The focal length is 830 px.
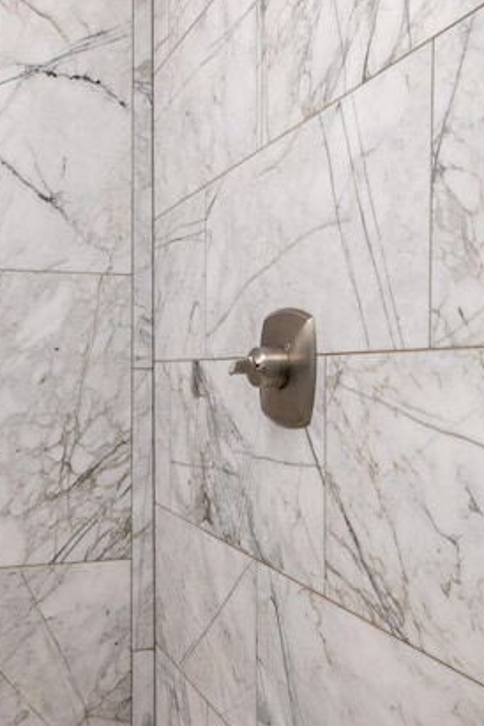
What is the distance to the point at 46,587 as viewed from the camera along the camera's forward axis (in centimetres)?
159

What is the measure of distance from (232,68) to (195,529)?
0.74 meters

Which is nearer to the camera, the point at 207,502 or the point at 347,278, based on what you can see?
the point at 347,278

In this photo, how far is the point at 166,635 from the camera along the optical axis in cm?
157

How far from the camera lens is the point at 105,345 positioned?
5.43ft

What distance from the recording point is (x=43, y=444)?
160 cm

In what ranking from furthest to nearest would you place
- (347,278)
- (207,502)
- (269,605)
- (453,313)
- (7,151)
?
(7,151)
(207,502)
(269,605)
(347,278)
(453,313)

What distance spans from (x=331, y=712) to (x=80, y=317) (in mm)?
968

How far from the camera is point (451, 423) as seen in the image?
73 centimetres

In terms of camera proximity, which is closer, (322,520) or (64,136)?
(322,520)

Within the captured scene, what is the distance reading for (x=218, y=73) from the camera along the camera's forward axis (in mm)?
1323

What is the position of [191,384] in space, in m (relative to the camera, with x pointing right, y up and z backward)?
(-0.09, -0.04, -1.43)

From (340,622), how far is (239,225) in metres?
0.59

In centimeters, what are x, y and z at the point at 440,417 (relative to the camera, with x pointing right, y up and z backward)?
(18, -5, -74)

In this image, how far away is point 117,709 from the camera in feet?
5.38

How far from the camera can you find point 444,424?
2.42ft

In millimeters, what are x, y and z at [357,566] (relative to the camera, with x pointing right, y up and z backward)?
(122, -218, -871)

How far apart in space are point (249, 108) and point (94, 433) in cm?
73

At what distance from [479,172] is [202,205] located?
2.40 ft

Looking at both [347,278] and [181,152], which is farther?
[181,152]

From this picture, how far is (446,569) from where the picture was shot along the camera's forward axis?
727 mm

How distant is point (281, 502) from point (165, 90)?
91cm

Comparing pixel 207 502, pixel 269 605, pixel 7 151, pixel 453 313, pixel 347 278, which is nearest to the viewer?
pixel 453 313
